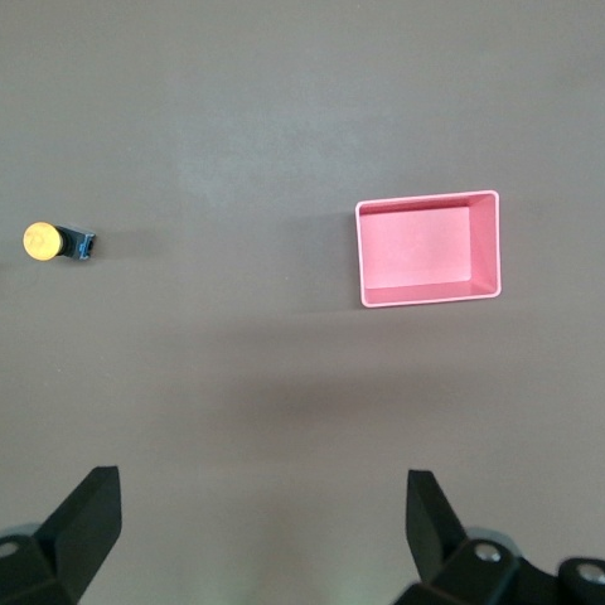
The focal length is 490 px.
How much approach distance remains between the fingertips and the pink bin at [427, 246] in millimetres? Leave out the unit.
410
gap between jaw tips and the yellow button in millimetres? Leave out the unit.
435
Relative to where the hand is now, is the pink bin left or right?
right
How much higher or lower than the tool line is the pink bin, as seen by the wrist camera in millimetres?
80 up
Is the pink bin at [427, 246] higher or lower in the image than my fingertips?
higher
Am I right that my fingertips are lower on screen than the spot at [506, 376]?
yes
